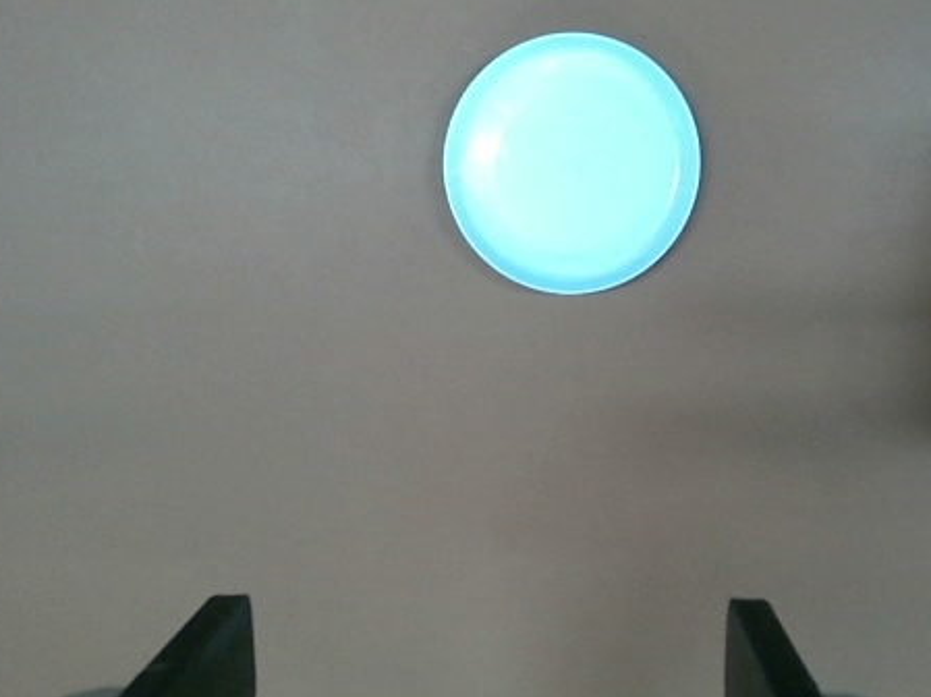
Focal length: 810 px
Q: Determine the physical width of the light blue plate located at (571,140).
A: 18 cm.
